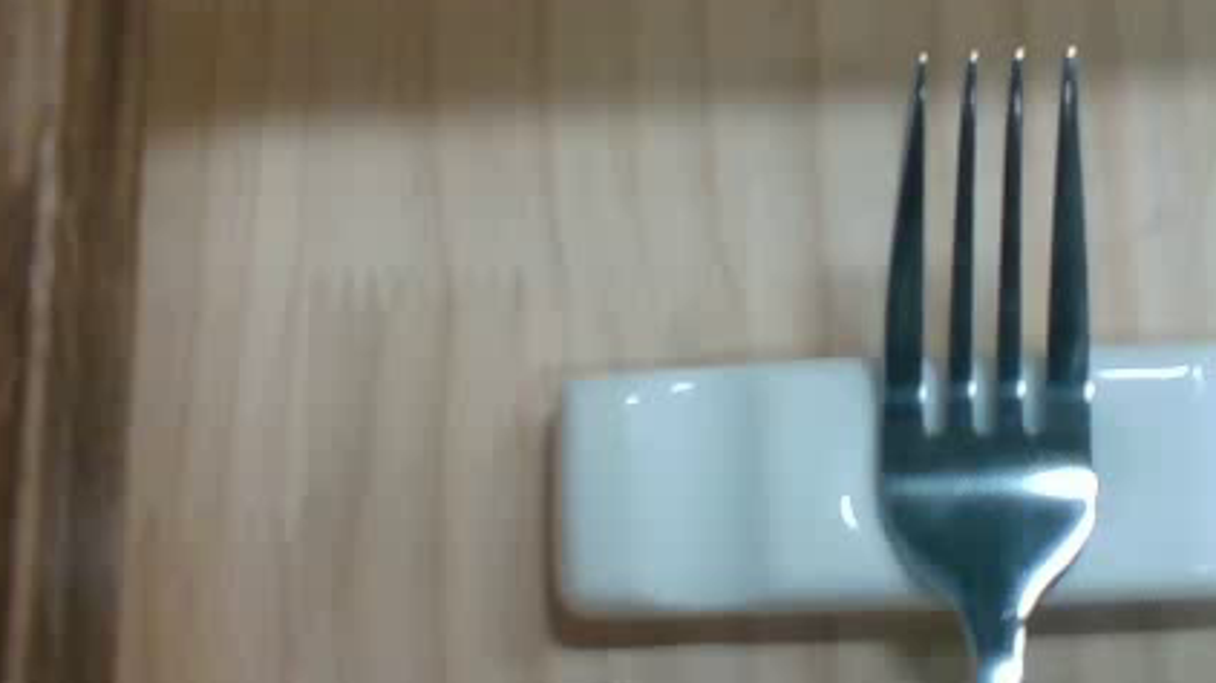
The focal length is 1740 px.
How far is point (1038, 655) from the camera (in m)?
0.233
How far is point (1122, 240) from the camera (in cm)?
24.6
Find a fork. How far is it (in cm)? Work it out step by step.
Position in the image: (998, 456)
Endpoints: (888, 534), (1090, 534)
Apparent size = 1090 - 888 = 202 px
True size ≈ 2.6 cm
Distance from the camera = focal length × true size / apparent size = 1740 × 2.6 / 202 = 22.4 cm
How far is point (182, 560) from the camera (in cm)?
24.8
